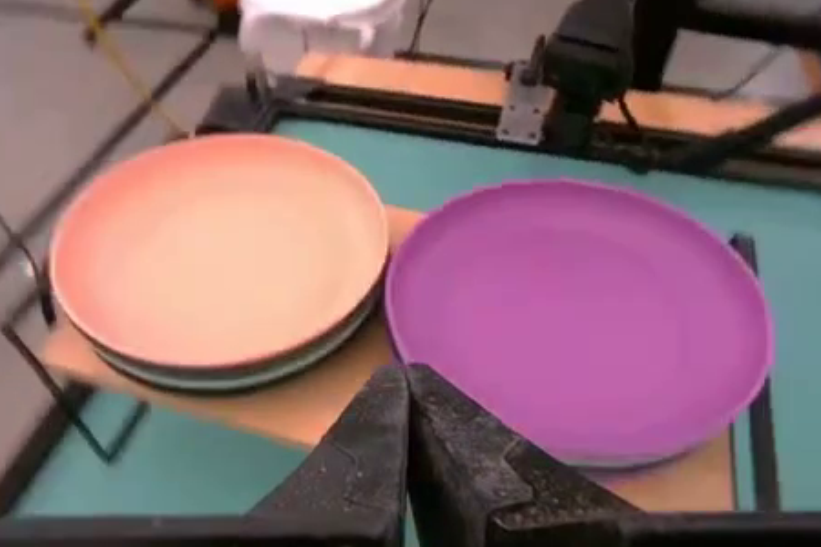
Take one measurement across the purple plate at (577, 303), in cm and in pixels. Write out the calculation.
Actual size ≈ 19.1 cm
Edges: (430, 214), (737, 411)
Apparent size = √((737 − 430)² + (411 − 214)²) = 365 px
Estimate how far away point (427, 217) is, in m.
0.36
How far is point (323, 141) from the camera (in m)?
0.73
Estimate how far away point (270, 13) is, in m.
1.47
